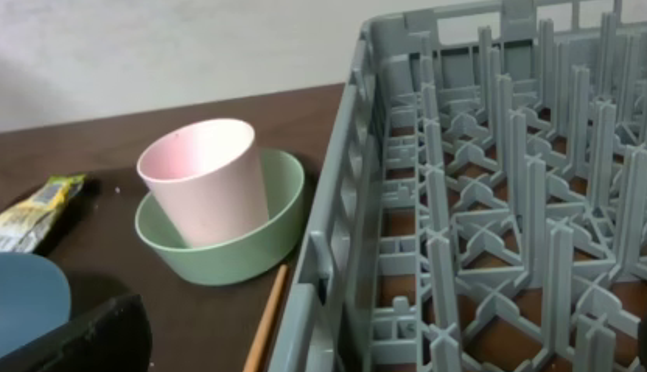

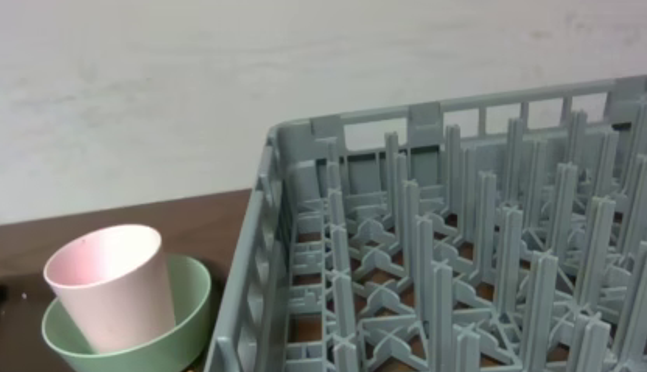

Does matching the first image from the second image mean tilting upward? no
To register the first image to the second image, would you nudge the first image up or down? down
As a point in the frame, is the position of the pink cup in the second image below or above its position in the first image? below
